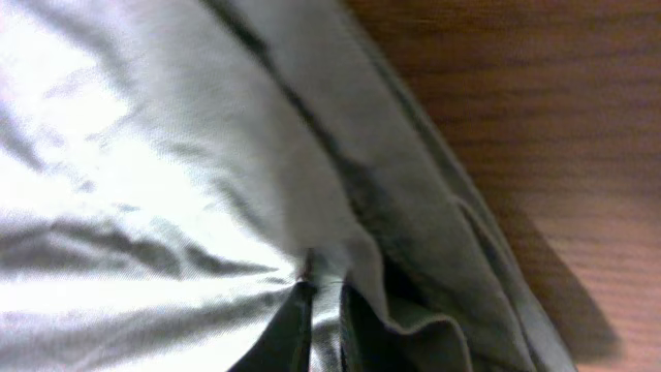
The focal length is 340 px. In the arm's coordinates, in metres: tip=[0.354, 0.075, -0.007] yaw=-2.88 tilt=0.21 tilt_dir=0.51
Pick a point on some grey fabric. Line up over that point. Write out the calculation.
Grey fabric: at (223, 150)
Where the gripper would land: (326, 307)
Offset right in the image ≈ -0.025 m
Offset up in the image ≈ 0.044 m
Image right, in the arm's axes = (cos(yaw), sin(yaw)) = (cos(-2.88), sin(-2.88)) = (-0.966, -0.259)
Image up, in the arm's axes = (-sin(yaw), cos(yaw)) = (0.259, -0.966)
Move = offset right × image right + offset up × image up = -0.025 × (-0.966, -0.259) + 0.044 × (0.259, -0.966) = (0.036, -0.036) m
Goal = tip + move = (0.354, 0.075) + (0.036, -0.036) = (0.390, 0.039) m
Distance to move = √(0.036² + (-0.036)²) = 0.051 m
Lined up already (within 0.02 m)? 0.051 ≥ 0.02, so no
